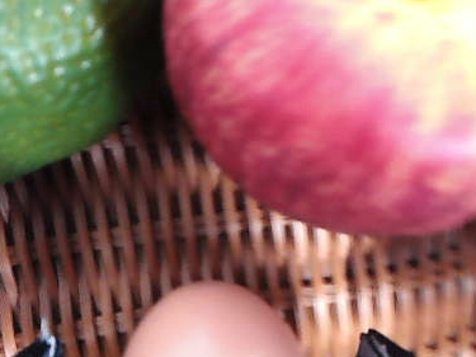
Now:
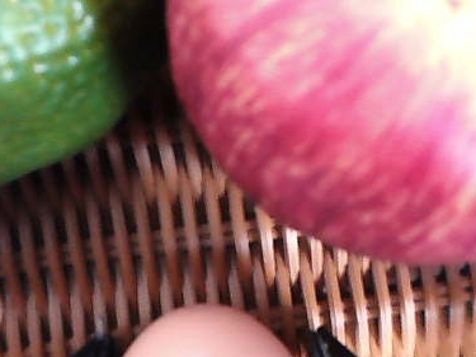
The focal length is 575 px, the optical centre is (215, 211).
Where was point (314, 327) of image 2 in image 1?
[299, 306]
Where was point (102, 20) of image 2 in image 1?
[110, 32]
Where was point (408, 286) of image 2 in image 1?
[382, 269]
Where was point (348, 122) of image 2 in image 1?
[304, 109]
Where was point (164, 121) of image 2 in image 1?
[162, 121]
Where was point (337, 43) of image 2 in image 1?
[294, 47]
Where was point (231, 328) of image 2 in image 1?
[221, 301]
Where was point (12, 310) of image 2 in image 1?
[25, 295]
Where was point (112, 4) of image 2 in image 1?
[118, 18]
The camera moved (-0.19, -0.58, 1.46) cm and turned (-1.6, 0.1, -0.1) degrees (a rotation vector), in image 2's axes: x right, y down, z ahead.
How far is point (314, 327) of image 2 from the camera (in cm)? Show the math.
In image 1: (299, 306)
Lens distortion: small
Without the rotation = (299, 306) rotated by (1.6, -0.1, 0.1) degrees = (297, 290)
Shift in y = 290 − 327 = -37 px
Pixels from centre = 290 − 211 = 79 px
Depth = (focal length × move down − pixels from centre × move ahead) ÷ shift = (575 × (-0.58) − 79 × 1.46) ÷ (-37) = (-333.5 − 115.34) ÷ (-37) = -448.84 ÷ (-37) = 12.1 cm
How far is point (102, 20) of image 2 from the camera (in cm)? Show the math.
In image 1: (110, 32)
Lens distortion: small
Without the rotation = (110, 32) rotated by (1.6, -0.1, 0.1) degrees = (108, 14)
Shift in x = 108 − 102 = 6 px, too small to triangulate
Estimated depth ≈ 8.1 cm
